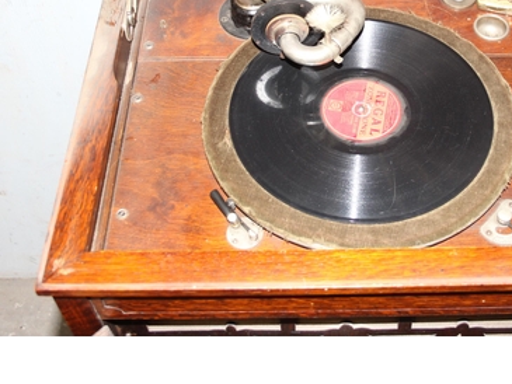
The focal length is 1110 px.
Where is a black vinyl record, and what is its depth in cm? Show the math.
Location: (364, 126)
Edges: (232, 138), (493, 118)
Size in pixels = √((493 - 232)² + (138 - 118)²) = 262 px
Actual size ≈ 24.8 cm
Depth = focal length · actual size / size in pixels = 1110 · 24.8 / 262 = 105.1 cm
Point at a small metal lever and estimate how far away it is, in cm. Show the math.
Location: (237, 224)
Edges: (212, 191), (253, 245)
Size in pixels = √((253 - 212)² + (245 - 191)²) = 68 px
Actual size ≈ 6.1 cm
Depth = focal length · actual size / size in pixels = 1110 · 6.1 / 68 = 99.6 cm
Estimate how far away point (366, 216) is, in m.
0.984
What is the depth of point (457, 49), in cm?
110.5
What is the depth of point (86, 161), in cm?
99.5
